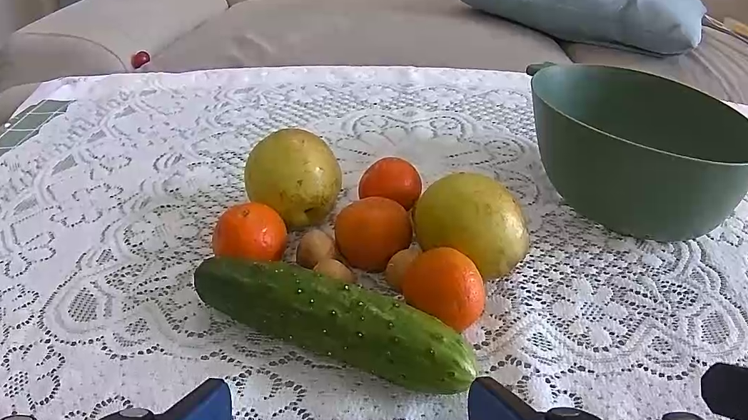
1. Would someone be mistaken to describe the blue cushion at pixel <578, 1> as bigger than the cucumber?
no
2. Is there more horizontal room between the blue cushion at pixel <578, 1> and the right edge of the photo than between it and the left edge?
no
3. Set down on a tray, which would leave less free space on it, the blue cushion at pixel <578, 1> or the cucumber?
the blue cushion
4. With pixel columns counted from the left edge, is the blue cushion at pixel <578, 1>'s column minus the centre column negative or positive?
positive
5. With col = int(2 * x / width), which index would the dark green bowl at pixel <641, 152> get, column 0 or column 1?
column 1
